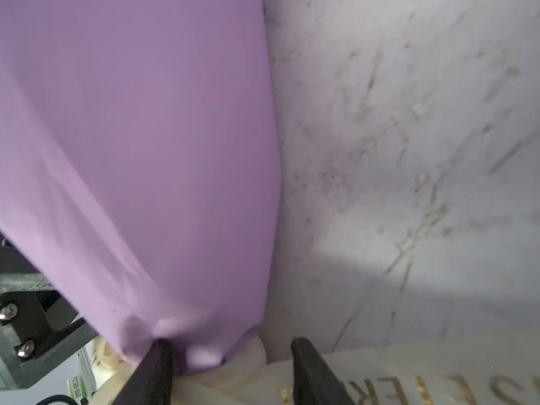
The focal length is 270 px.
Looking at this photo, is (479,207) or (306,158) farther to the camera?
(306,158)

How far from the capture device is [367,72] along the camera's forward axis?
0.284 ft

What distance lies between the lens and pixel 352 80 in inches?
3.54

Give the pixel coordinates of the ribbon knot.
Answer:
(223, 378)

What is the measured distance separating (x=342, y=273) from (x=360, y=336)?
0.065 feet

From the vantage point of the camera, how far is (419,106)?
0.079m

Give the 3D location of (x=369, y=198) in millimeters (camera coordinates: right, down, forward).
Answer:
(30, -1, 91)

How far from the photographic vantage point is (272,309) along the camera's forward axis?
0.409 feet

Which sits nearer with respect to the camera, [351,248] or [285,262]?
[351,248]

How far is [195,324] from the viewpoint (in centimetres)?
8.5

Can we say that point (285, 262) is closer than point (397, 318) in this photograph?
No

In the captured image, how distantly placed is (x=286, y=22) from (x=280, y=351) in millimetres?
127

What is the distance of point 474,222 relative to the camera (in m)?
0.074

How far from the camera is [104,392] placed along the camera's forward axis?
0.311 ft

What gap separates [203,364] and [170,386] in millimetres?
13

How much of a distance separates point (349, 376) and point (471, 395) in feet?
0.107

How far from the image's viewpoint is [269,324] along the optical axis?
127mm

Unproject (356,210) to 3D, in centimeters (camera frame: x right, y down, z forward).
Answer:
(2.7, 0.2, 9.4)
